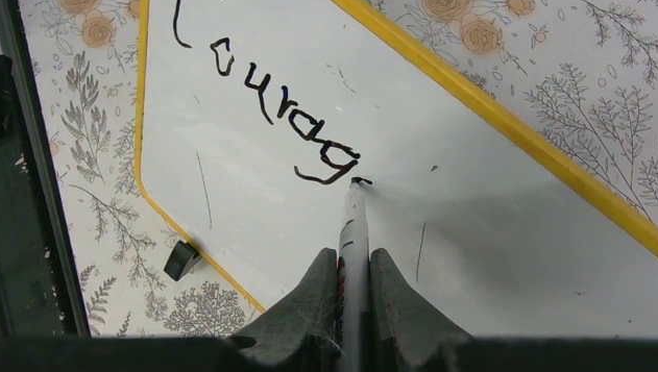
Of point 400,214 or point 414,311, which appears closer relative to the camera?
point 414,311

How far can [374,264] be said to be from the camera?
0.417 feet

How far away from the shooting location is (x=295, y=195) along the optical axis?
0.22 metres

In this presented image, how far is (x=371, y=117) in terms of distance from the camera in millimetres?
174

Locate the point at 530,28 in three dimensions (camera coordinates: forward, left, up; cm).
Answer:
(33.2, -15.1, 11.8)

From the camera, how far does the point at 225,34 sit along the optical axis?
0.658 ft

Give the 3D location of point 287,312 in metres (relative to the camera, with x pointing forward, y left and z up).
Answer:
(0.092, 0.008, -0.026)

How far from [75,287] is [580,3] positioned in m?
0.44

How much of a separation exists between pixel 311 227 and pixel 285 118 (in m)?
0.06

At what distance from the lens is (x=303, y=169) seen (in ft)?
0.69

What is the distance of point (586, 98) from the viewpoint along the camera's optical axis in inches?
12.45

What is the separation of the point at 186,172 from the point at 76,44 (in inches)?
7.87

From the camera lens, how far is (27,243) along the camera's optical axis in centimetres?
36.3

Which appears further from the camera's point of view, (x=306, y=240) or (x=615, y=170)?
(x=615, y=170)

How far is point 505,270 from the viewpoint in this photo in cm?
16.8

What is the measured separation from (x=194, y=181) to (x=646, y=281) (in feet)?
0.76

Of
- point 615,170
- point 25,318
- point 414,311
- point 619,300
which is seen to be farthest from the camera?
point 25,318

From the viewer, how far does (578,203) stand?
0.457 ft

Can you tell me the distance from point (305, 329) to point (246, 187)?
170mm

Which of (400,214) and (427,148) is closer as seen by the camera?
(427,148)

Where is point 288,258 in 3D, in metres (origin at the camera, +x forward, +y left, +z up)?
(0.252, 0.022, -0.041)

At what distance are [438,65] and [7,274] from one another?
37.3 cm

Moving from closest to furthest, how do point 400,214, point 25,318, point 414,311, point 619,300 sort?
point 414,311
point 619,300
point 400,214
point 25,318
